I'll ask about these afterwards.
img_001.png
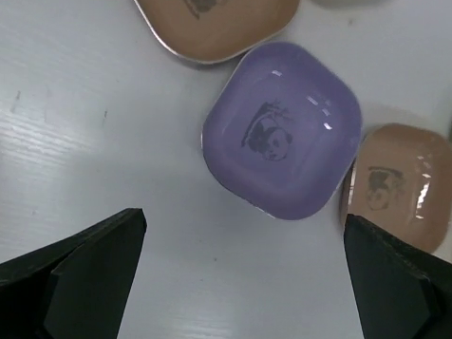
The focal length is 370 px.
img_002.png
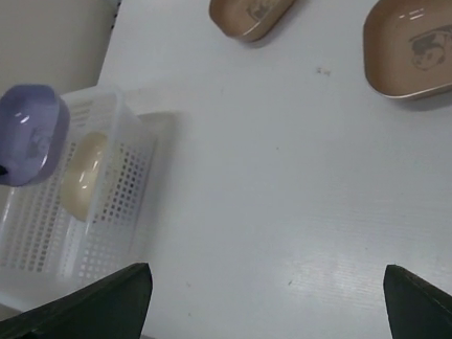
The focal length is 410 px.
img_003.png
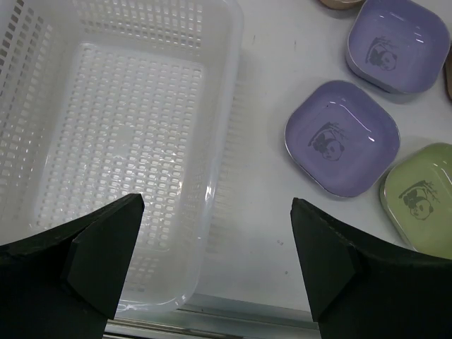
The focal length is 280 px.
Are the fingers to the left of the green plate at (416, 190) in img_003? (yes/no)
yes

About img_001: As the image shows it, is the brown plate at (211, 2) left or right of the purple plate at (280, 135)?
left

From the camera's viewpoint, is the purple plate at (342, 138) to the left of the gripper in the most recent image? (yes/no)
no

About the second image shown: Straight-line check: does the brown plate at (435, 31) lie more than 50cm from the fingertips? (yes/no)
no

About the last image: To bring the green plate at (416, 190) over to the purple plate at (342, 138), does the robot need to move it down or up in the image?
up

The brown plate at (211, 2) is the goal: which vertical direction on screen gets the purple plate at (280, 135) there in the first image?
up

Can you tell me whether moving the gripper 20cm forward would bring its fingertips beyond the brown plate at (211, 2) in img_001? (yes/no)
no

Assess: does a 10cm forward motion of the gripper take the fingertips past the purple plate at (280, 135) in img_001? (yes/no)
no

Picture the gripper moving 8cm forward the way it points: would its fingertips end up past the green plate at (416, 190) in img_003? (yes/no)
no

